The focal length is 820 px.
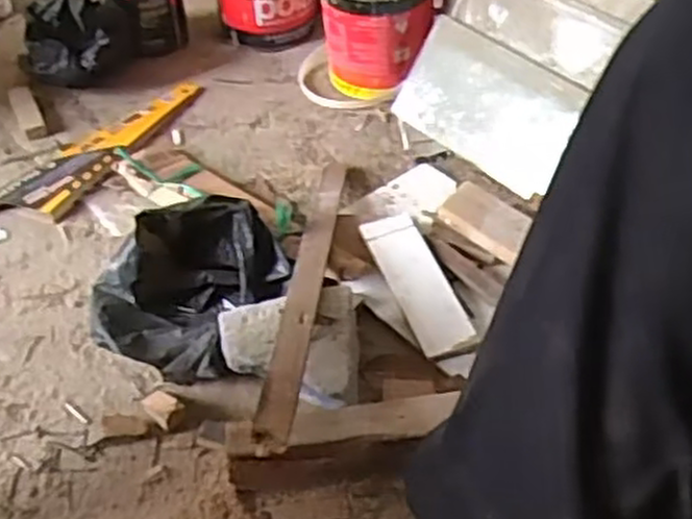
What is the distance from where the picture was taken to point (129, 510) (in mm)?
712

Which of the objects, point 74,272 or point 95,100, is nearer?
point 74,272

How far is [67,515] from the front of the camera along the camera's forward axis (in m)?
0.710

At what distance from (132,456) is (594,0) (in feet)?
2.285

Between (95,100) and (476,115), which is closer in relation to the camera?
(476,115)

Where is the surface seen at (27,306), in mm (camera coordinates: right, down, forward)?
(-330, 49, 870)

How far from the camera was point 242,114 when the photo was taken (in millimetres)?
1103

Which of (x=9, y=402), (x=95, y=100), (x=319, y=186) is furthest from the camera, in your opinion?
(x=95, y=100)

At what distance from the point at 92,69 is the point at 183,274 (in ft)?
1.306

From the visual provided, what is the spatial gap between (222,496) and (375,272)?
283mm

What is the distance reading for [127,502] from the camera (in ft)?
2.355

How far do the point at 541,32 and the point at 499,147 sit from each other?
0.468 feet

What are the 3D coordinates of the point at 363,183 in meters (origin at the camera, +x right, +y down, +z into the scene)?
(0.021, -0.093, 1.001)

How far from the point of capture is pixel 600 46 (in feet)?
2.983

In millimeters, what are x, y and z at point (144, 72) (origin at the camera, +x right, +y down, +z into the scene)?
(-279, -260, 1150)

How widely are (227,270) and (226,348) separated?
0.130 m

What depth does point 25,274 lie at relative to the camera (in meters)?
0.899

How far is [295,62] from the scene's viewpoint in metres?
1.187

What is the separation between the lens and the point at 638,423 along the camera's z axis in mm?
400

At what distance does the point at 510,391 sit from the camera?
0.456 meters

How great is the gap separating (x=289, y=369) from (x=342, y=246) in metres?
0.227

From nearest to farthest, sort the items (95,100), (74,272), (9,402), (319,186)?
(9,402) → (74,272) → (319,186) → (95,100)

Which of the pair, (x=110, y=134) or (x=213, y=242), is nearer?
(x=213, y=242)
